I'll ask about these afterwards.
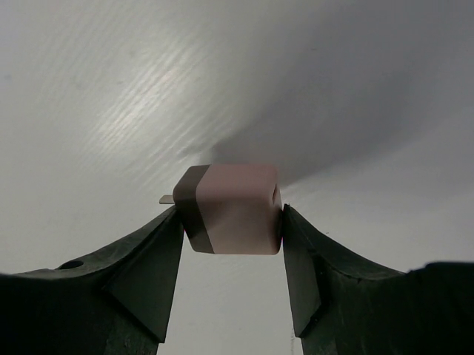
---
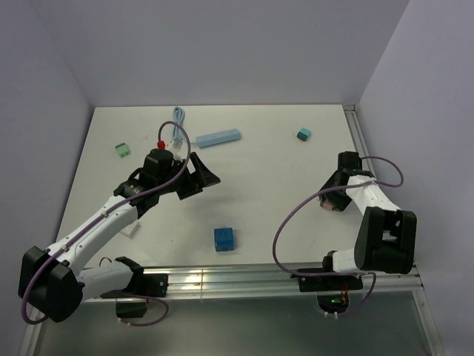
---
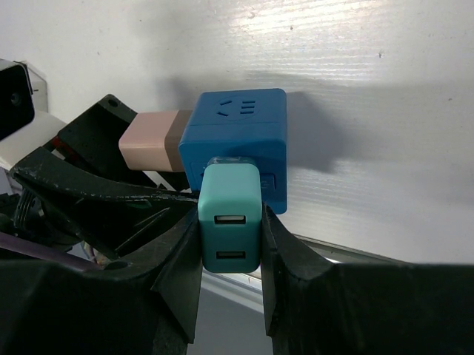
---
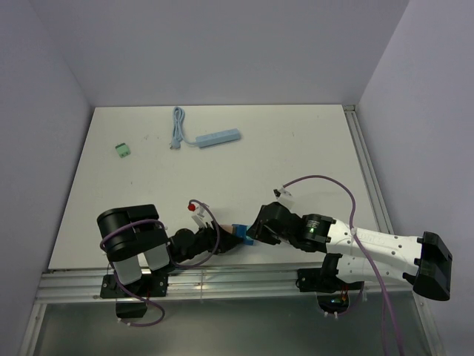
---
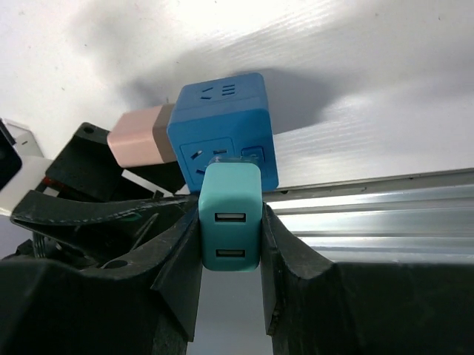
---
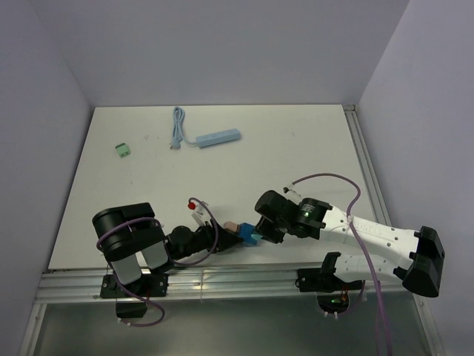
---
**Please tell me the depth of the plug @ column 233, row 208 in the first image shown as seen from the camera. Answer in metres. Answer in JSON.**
{"value_m": 0.13}

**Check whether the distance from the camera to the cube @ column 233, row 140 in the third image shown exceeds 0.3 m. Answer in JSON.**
{"value": false}

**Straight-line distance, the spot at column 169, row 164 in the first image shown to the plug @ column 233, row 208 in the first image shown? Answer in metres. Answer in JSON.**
{"value_m": 0.06}

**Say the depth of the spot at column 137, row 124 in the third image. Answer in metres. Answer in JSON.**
{"value_m": 0.20}

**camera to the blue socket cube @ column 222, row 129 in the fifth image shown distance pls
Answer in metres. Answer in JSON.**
{"value_m": 0.16}

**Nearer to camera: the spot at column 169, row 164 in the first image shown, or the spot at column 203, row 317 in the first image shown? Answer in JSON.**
{"value": "spot at column 169, row 164 in the first image shown"}

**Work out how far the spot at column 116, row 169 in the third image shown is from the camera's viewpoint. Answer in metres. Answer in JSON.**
{"value_m": 0.21}

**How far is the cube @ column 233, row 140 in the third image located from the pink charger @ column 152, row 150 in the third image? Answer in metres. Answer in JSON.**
{"value_m": 0.06}

